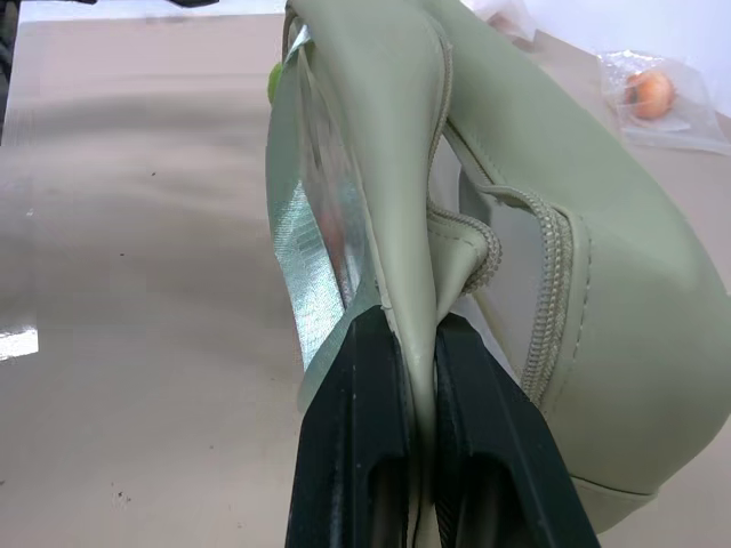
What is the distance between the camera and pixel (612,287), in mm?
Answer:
Looks like 85 mm.
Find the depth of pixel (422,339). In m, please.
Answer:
About 0.073 m.
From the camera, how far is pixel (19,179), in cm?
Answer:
Estimated at 34.2 cm.
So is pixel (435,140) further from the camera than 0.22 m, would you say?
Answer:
No.
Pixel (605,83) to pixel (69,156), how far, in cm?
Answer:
Just about 57.0 cm.
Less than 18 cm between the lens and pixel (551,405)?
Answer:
Yes.
